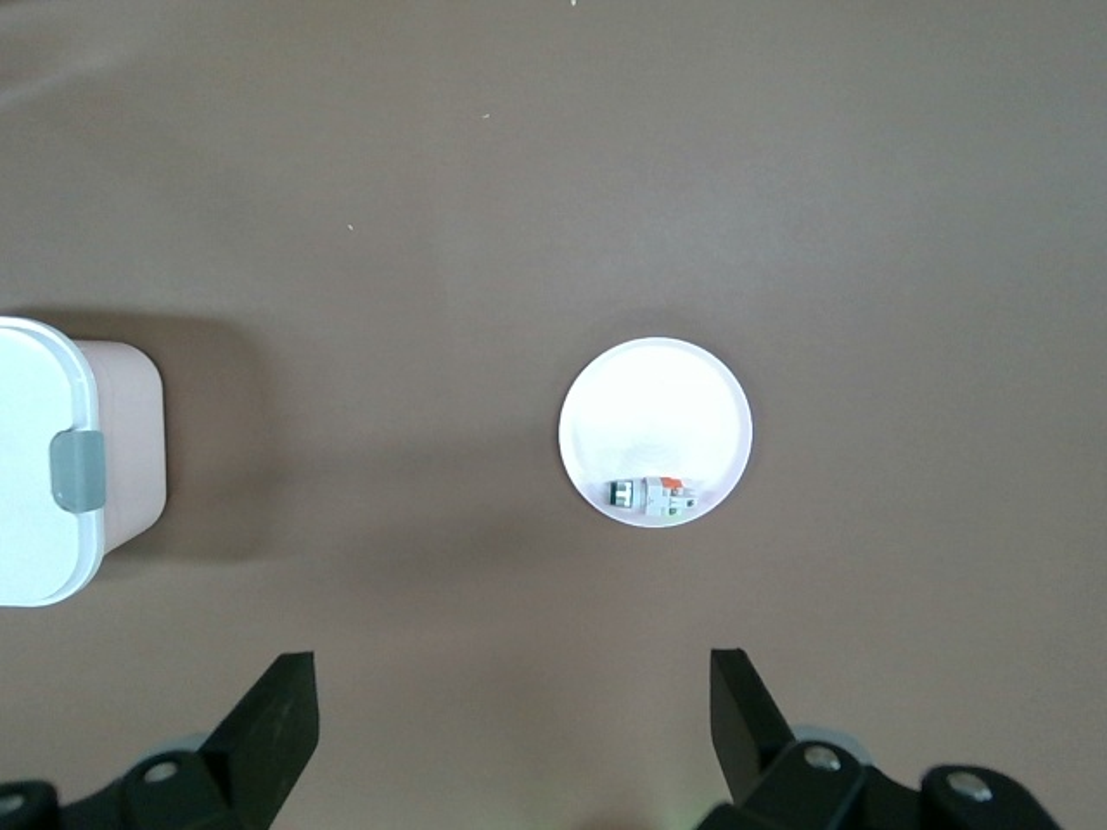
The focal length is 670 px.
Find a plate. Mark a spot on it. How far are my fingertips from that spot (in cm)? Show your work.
Where the fingertips would meet: at (513, 661), depth ≈ 16.4 cm
Plate: at (654, 407), depth ≈ 65.6 cm
Ahead = object depth - fingertip depth = 65.6 - 16.4 = 49.2 cm
Right of the fingertips ≈ 10.6 cm
Down from the fingertips ≈ -7.0 cm
Straight-line distance = √(ahead² + right² + down²) = √(49.2² + 10.6² + (-7.0)²) = 50.8 cm
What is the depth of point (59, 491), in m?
0.53
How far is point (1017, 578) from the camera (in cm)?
66.5
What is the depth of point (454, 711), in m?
0.71
